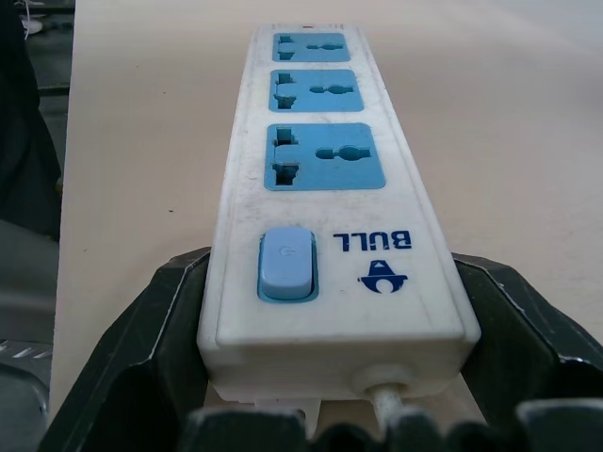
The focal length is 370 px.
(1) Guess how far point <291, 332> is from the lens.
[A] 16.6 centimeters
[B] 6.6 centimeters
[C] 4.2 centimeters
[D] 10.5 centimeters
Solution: B
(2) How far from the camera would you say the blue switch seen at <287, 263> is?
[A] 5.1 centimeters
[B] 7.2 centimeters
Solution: B
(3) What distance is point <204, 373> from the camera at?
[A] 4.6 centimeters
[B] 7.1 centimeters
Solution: B
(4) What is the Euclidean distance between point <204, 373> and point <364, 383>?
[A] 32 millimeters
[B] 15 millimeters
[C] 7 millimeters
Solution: A
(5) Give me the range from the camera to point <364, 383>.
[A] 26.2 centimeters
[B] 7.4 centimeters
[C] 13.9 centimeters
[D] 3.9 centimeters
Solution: B
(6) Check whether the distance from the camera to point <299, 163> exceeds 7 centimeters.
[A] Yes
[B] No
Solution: A
